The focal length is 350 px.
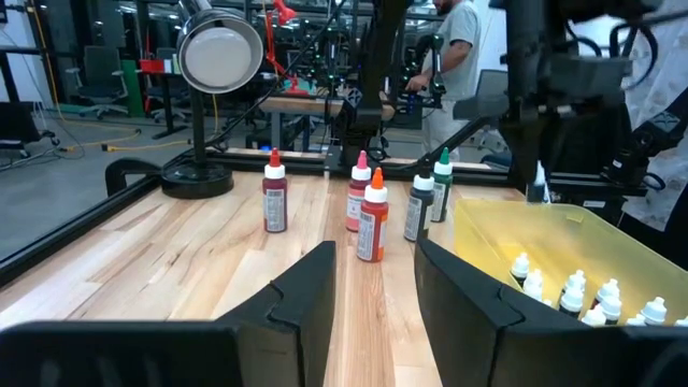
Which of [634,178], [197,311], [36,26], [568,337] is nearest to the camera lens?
[568,337]

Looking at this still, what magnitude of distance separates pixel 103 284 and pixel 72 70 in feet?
14.489

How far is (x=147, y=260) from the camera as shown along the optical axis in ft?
1.373

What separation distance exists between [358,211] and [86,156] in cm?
354.0

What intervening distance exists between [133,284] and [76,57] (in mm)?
4429

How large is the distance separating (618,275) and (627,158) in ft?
1.666

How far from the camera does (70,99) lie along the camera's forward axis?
3.722 meters

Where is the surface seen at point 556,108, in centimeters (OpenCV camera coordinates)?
(22.0, -9.3, 36.2)

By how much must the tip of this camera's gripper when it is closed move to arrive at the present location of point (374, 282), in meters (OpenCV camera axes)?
(0.022, 0.081, 0.298)

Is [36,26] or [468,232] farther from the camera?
[36,26]

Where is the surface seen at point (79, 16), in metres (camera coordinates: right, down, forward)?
(-2.742, -1.844, 3.524)

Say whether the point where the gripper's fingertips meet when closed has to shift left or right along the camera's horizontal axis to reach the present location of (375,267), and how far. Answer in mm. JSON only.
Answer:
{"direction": "right", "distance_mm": 26}

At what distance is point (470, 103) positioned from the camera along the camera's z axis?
36.6 cm

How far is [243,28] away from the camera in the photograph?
0.514 metres

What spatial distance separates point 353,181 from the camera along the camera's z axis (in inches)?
19.75

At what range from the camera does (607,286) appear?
338mm

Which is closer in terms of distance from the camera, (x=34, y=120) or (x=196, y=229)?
(x=196, y=229)

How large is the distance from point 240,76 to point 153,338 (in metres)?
0.563

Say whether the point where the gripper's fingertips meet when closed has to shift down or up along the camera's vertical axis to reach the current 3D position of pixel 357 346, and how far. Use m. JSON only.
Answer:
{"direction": "down", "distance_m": 0.116}

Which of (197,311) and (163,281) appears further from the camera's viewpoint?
(163,281)

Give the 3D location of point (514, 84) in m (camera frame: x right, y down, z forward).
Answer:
(0.178, -0.119, 0.367)

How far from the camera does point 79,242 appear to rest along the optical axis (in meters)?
0.447

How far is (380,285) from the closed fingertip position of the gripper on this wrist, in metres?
0.307

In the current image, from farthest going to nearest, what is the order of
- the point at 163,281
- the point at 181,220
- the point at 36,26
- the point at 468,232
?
the point at 36,26 > the point at 181,220 > the point at 468,232 > the point at 163,281

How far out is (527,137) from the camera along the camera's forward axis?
14.72 inches

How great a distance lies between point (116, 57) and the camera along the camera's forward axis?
11.855 ft

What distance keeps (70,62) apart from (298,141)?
3093 millimetres
